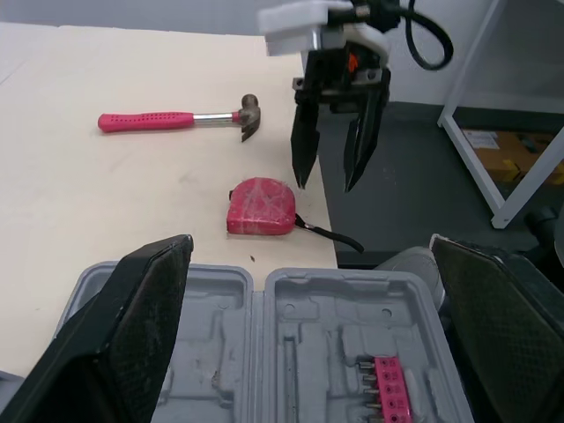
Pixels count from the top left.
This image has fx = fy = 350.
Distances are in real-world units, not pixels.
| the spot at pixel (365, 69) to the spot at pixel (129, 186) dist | 234 mm |
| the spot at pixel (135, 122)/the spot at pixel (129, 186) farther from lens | The spot at pixel (135, 122) |
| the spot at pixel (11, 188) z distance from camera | 313 mm |
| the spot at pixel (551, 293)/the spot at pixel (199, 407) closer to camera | The spot at pixel (551, 293) |
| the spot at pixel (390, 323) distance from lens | 245 mm |
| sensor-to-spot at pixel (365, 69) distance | 249 mm |
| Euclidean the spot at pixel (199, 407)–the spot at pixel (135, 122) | 304 mm |
